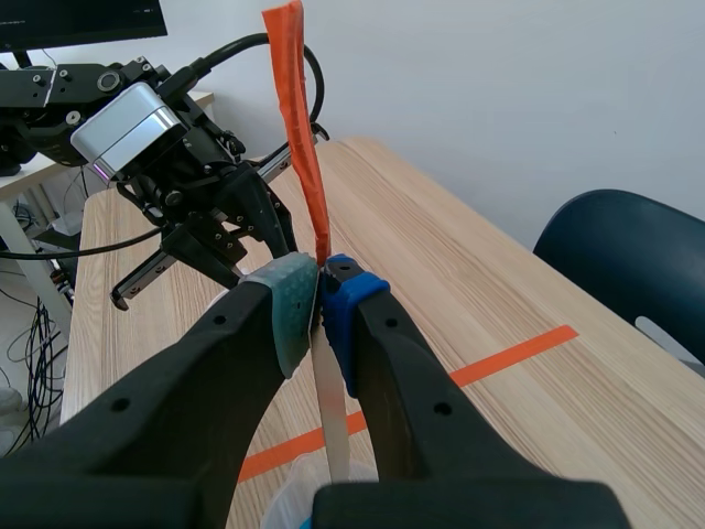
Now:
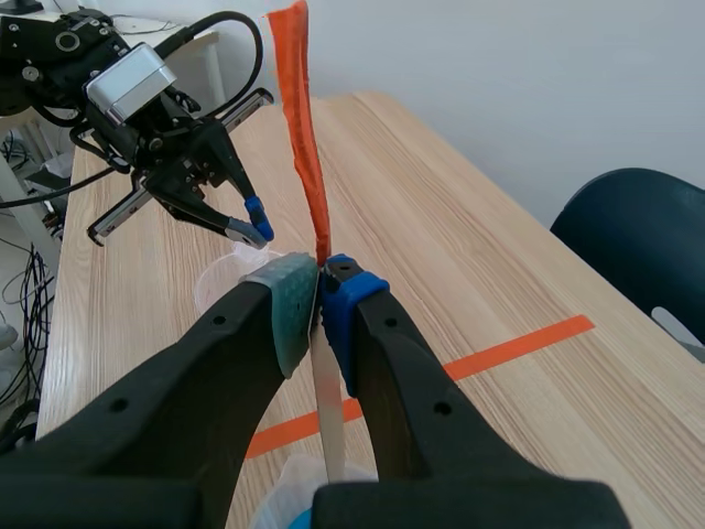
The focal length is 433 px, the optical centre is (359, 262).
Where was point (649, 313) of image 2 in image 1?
[632, 322]
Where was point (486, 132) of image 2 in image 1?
[469, 170]
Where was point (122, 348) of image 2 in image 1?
hidden
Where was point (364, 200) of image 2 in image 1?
[356, 235]
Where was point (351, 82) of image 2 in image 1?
[340, 131]
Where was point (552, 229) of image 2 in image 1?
[535, 252]
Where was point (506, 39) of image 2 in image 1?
[479, 84]
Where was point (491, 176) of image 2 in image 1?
[478, 211]
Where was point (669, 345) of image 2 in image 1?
[649, 347]
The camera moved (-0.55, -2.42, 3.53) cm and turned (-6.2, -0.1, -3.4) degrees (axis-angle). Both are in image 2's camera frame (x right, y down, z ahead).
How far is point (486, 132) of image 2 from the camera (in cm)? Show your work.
Same point in image 1: (469, 170)
Lens distortion: small
Without the rotation = (469, 170) rotated by (6.2, 0.1, 3.4) degrees = (480, 127)
Shift in x = 480 - 486 = -6 px, too small to triangulate
Depth ≈ 105.3 cm
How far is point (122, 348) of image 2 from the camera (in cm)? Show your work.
Same point in image 1: hidden, so can't triangulate
Depth ≈ 43.8 cm
